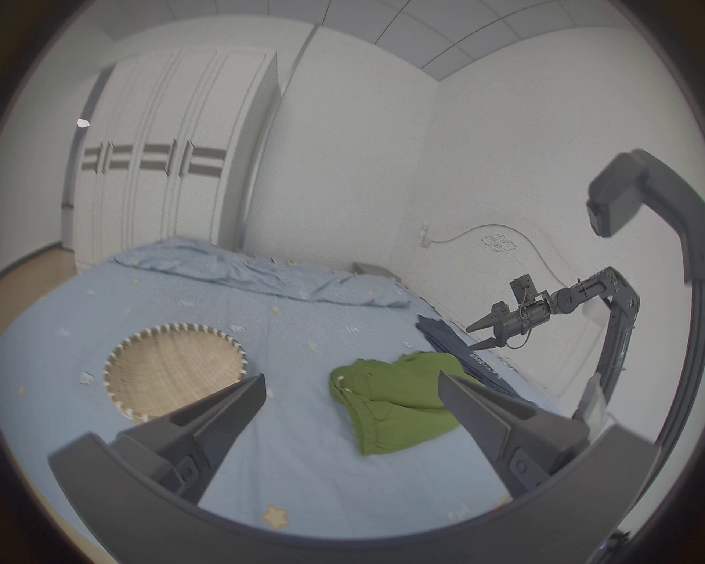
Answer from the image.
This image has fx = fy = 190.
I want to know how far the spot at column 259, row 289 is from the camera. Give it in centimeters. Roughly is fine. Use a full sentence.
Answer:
Relative to the camera, the spot at column 259, row 289 sits at a depth of 78 cm.
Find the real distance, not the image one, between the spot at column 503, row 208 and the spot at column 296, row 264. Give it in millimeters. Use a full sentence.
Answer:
The actual distance between the spot at column 503, row 208 and the spot at column 296, row 264 is close to 1270 mm.
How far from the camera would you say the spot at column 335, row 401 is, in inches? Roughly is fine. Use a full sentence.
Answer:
From the viewpoint of this photo, the spot at column 335, row 401 is 15 in away.
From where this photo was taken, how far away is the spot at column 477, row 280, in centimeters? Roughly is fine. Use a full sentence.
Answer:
The spot at column 477, row 280 is at a depth of 100 cm.
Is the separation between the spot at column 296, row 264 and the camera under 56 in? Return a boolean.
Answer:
True
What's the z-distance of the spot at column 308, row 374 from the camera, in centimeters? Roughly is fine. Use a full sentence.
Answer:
The spot at column 308, row 374 lies at roughly 44 cm from the camera.
